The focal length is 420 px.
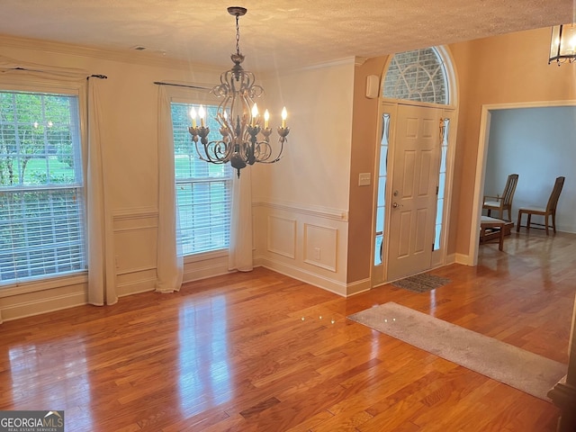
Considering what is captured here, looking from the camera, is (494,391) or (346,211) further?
(346,211)

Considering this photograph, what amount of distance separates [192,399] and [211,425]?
30 centimetres

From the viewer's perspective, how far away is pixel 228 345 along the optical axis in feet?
10.9

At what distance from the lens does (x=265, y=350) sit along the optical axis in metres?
3.23

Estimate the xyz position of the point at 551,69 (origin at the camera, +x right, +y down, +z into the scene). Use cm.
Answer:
(291, -162, 461)

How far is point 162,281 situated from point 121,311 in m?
0.62

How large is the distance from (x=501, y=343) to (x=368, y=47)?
2701 millimetres

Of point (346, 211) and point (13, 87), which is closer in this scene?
point (13, 87)

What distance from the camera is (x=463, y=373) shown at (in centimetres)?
294

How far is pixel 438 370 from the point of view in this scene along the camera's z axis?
2.99 meters

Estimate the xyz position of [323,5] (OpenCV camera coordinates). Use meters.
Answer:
(0.21, -1.24, 2.47)

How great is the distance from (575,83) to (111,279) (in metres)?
5.22

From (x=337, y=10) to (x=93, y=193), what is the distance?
270 centimetres

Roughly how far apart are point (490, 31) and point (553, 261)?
4.02 m

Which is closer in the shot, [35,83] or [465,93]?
[35,83]

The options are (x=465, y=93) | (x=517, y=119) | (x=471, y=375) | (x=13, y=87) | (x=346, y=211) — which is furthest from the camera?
(x=517, y=119)

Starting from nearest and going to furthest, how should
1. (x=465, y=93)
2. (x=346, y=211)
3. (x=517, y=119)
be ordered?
1. (x=346, y=211)
2. (x=465, y=93)
3. (x=517, y=119)

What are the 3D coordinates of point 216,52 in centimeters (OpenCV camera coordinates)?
(-67, -154, 393)

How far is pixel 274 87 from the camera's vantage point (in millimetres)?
4988

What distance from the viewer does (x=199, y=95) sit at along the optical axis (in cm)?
454

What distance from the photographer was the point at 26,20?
292cm

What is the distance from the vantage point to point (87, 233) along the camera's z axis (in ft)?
13.0

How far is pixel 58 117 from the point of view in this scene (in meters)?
3.76
